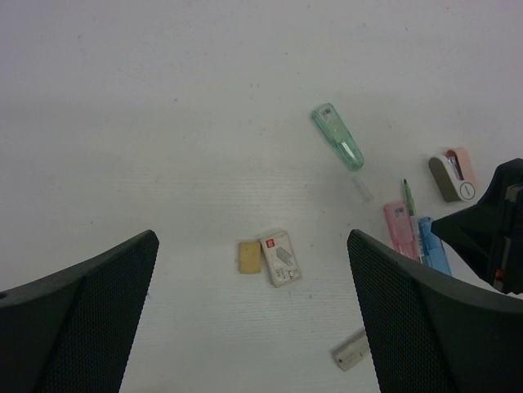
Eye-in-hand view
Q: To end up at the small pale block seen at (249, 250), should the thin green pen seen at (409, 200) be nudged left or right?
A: left
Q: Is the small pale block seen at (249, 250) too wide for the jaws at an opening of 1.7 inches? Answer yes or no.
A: no
